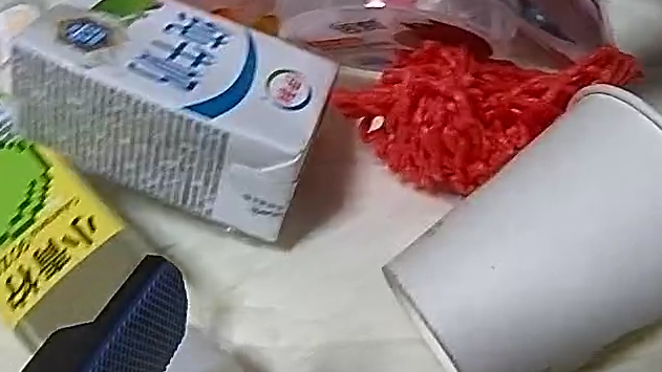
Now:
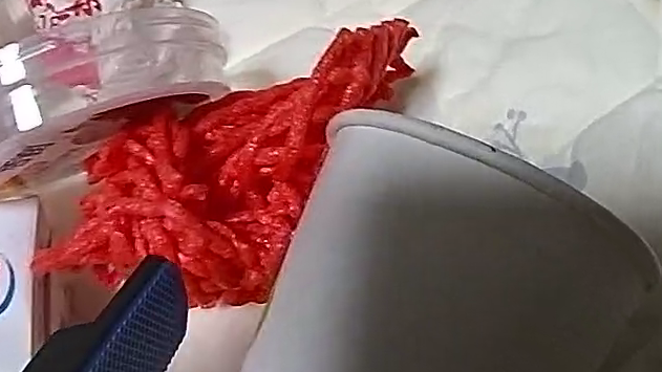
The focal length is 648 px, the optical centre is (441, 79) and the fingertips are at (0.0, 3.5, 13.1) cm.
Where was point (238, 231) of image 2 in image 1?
[487, 134]
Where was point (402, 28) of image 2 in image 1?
[637, 66]
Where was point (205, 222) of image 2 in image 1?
[474, 114]
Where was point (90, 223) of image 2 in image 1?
[389, 87]
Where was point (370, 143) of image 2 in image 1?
[606, 105]
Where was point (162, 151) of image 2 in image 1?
[462, 63]
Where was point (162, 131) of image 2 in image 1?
[464, 53]
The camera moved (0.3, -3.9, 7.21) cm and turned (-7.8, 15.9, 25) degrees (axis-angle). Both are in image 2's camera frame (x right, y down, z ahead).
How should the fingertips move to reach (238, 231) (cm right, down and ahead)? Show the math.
Same point in image 1: (487, 134)
Lens distortion: large, but it mostly cancels out here
With the camera's turn undone = (487, 134) rotated by (7.8, -15.9, -25) degrees = (311, 62)
Parallax in y = 62 - 231 = -169 px
Pixels from centre = 62 - 79 = -17 px
Depth = (focal length * move down - pixels from centre * move ahead) / parallax = (648 * (-3.9) - (-17) * 7.21) / (-169) = (-2527.2 - (-122.57)) / (-169) = -2404.63 / (-169) = 14.2 cm
Right of the camera ≈ -4.7 cm
Down from the camera ≈ 3.5 cm
Offset = (right, down, depth) - fingertips = (-4.7, 3.5, 14.2) - (0.0, 3.5, 13.1) = (-4.7, 0.0, 1.1) cm
Between the fingers? maybe
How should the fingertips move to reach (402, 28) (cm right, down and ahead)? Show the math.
Same point in image 1: (637, 66)
Lens distortion: small
With the camera's turn undone = (637, 66) rotated by (7.8, -15.9, -25) degrees = (417, -61)
Parallax in y = -61 - 28 = -89 px
Pixels from centre = -61 - 79 = -140 px
Depth = (focal length * move down - pixels from centre * move ahead) / parallax = (648 * (-3.9) - (-140) * 7.21) / (-89) = (-2527.2 - (-1009.4)) / (-89) = -1517.8 / (-89) = 17.1 cm
Right of the camera = (x - centre x) * depth / focal length = (402 - 441) * 17.1 / 648 = -1.0 cm
Down from the camera = (y - centre y) * depth / focal length = (28 - 79) * 17.1 / 648 = -1.3 cm
Offset = (right, down, depth) - fingertips = (-1.0, -1.3, 17.1) - (0.0, 3.5, 13.1) = (-1.0, -4.8, 4.0) cm
Between the fingers? no
